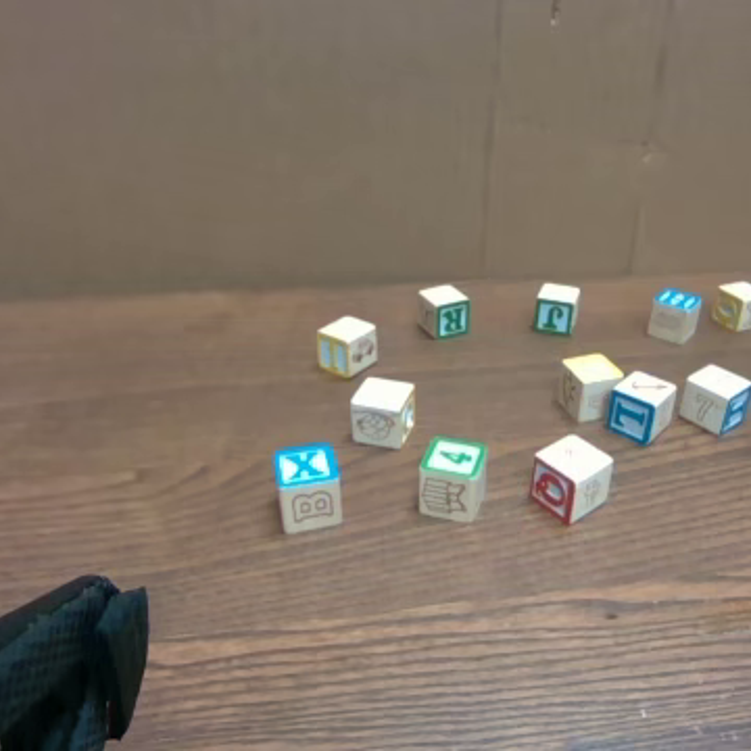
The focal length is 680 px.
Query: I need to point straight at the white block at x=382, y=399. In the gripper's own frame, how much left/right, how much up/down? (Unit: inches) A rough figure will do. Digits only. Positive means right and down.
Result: [-2, 5]
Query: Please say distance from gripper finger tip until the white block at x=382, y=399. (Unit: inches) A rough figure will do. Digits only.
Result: 12
